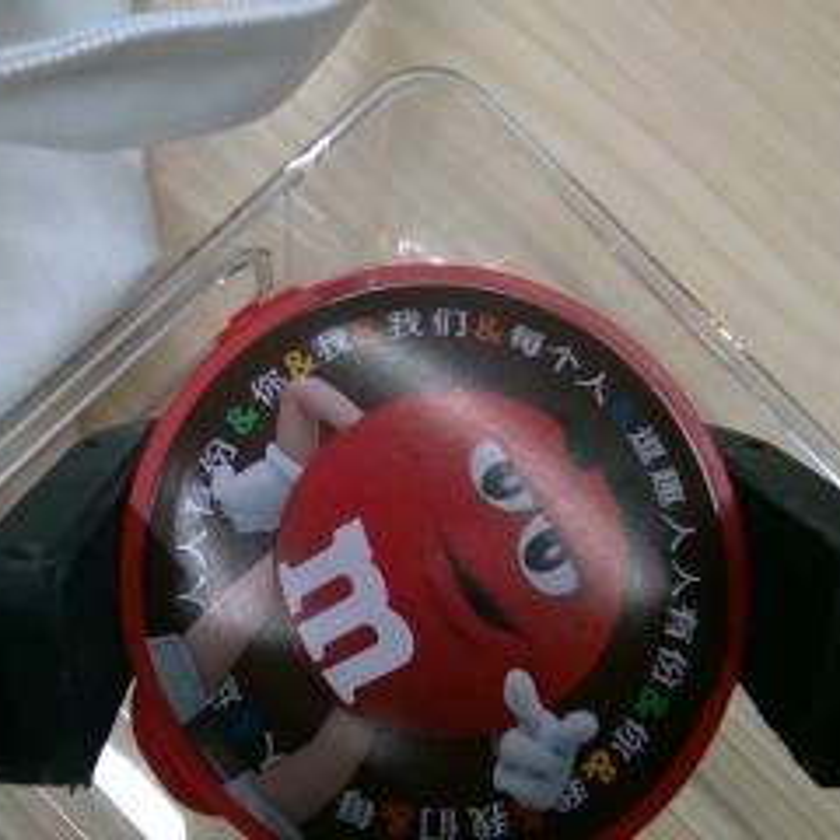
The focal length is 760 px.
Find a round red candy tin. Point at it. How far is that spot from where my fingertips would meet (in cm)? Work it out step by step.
Where the fingertips would meet: at (408, 464), depth ≈ 11.2 cm
Round red candy tin: at (435, 565), depth ≈ 7.4 cm
Ahead = object depth - fingertip depth = 7.4 - 11.2 = -3.8 cm
Right of the fingertips ≈ 0.0 cm
Down from the fingertips ≈ 0.8 cm
Total distance = √(ahead² + right² + down²) = √((-3.8)² + 0.0² + 0.8²) = 3.9 cm
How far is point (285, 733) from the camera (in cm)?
7.3
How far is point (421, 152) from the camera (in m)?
0.190
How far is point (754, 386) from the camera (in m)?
0.187
